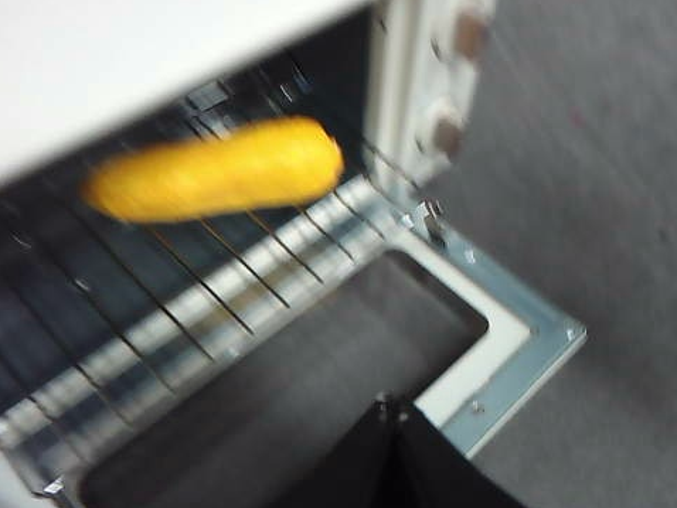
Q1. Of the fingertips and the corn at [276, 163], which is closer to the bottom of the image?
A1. the fingertips

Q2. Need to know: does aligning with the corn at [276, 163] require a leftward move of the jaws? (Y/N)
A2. Y

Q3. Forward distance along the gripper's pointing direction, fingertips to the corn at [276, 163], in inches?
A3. around 9.1 inches

